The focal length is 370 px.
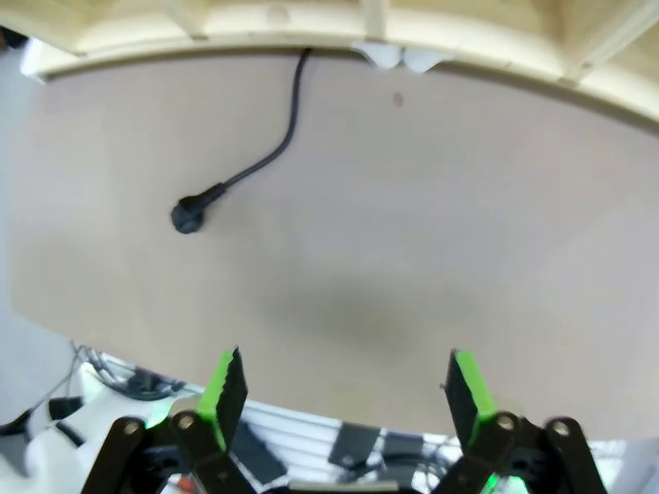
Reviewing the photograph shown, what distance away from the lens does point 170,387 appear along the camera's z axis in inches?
22.65

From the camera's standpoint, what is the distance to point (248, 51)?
384 mm

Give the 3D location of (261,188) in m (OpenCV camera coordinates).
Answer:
(-0.074, -0.071, 0.392)

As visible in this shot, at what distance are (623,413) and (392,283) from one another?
1.195ft

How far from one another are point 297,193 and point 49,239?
39.1cm

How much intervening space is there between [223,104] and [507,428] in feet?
1.36

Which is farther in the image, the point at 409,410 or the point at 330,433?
the point at 330,433

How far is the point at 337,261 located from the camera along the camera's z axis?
1.264 feet

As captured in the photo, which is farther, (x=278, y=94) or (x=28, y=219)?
(x=28, y=219)

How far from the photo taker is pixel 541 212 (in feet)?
1.15

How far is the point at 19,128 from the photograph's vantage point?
0.45 meters

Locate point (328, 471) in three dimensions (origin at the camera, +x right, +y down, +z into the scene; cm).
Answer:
(-0.2, 36.1, 55.0)

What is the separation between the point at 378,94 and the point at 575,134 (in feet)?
0.74

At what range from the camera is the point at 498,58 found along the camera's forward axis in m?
0.28

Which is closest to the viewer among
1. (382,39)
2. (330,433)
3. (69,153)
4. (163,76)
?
(382,39)

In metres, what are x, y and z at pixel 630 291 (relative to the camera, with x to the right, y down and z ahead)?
(0.355, 0.043, 0.337)

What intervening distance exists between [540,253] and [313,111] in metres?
0.29

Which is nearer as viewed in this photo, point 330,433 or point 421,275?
point 421,275

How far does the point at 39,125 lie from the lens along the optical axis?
0.44m

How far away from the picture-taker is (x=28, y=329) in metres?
1.46

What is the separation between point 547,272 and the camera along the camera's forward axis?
353 mm

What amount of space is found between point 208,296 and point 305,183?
168 mm

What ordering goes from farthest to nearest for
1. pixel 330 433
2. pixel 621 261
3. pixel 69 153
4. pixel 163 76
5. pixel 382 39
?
pixel 330 433
pixel 69 153
pixel 163 76
pixel 621 261
pixel 382 39
